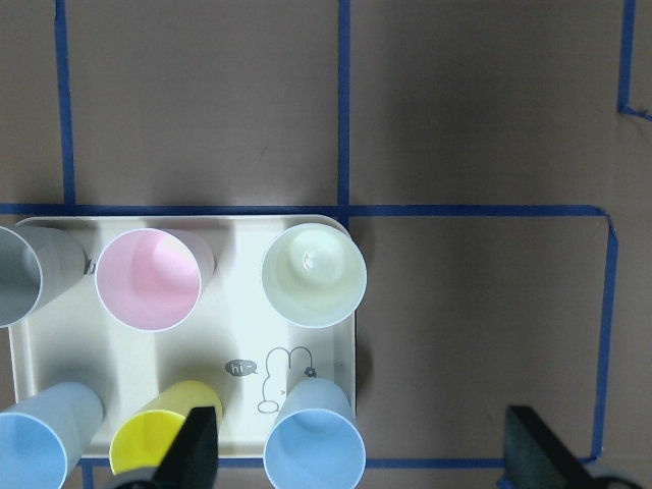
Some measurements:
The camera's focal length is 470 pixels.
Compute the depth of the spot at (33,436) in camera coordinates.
approx. 38.7 cm
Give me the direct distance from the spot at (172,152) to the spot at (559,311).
approx. 37.3 cm
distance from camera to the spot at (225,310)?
approx. 42.9 cm
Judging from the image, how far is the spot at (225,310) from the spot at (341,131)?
approx. 19.0 cm
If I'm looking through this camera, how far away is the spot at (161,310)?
approx. 37.5 cm
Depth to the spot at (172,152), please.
approx. 41.1 cm
